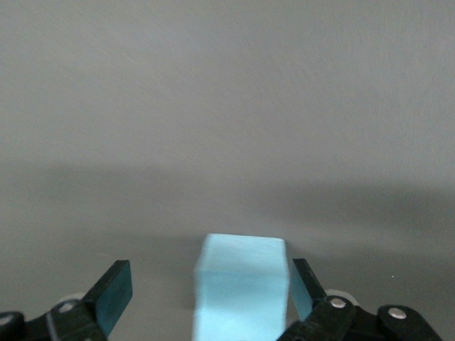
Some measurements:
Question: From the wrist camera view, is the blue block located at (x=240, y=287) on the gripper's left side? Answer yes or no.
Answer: no

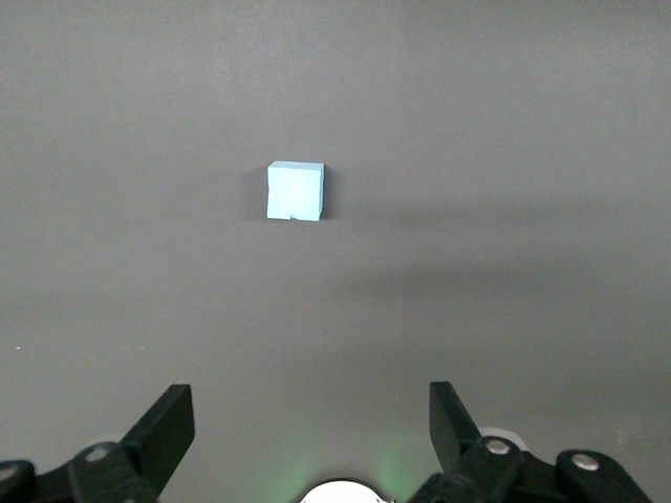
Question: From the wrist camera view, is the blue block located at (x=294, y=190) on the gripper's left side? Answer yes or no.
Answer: yes

